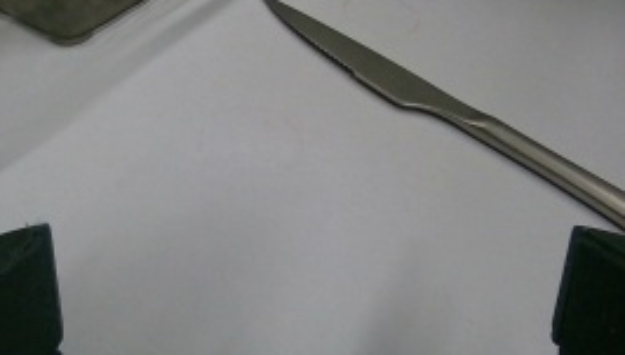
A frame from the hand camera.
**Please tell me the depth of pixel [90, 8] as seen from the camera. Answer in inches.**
From the viewpoint of this photo, pixel [90, 8] is 8.5 in away.

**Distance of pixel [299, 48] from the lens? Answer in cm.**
Pixel [299, 48] sits 24.3 cm from the camera.

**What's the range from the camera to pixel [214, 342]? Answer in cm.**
Along the camera's viewing axis, pixel [214, 342] is 14.0 cm out.

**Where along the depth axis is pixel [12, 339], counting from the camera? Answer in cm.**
The estimated depth of pixel [12, 339] from the camera is 6.9 cm.

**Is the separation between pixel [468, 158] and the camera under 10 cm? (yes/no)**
No

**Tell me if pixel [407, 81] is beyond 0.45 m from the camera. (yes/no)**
No

